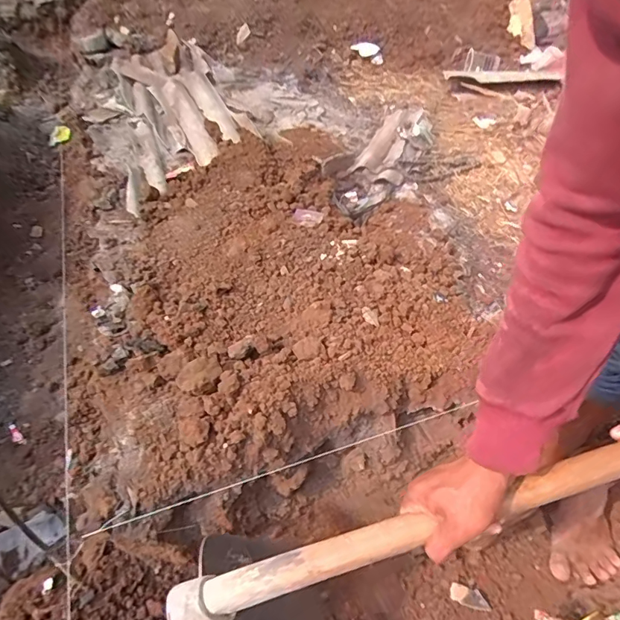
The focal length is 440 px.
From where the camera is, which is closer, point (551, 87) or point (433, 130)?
point (433, 130)

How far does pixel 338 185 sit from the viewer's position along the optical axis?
1122 millimetres

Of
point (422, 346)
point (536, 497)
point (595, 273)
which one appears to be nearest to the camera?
point (595, 273)

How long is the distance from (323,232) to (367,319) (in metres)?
0.239

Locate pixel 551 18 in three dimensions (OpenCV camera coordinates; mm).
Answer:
(1014, -1223, 1851)

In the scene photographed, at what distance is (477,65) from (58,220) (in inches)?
60.58

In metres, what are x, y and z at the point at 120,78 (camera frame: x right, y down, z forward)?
(-0.606, -0.740, 1.411)

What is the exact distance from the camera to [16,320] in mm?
1118

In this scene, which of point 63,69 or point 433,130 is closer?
point 433,130

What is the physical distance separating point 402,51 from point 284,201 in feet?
3.496

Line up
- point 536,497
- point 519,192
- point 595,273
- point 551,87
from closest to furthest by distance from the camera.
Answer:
point 595,273 < point 536,497 < point 519,192 < point 551,87

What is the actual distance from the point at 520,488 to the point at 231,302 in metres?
0.550

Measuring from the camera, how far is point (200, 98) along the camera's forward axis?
4.362 feet

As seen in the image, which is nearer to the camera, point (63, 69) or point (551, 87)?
point (551, 87)

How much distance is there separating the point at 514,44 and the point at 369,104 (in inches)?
29.54

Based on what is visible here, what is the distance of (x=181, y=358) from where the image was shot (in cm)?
73.1

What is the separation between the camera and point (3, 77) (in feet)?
5.460

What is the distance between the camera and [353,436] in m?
0.717

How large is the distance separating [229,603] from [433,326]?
539 millimetres

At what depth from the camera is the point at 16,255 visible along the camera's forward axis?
4.084 feet

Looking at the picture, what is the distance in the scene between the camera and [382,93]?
1.520 metres

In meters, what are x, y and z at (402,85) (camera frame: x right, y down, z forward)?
(0.328, -0.795, 1.562)

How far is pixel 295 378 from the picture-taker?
2.207ft
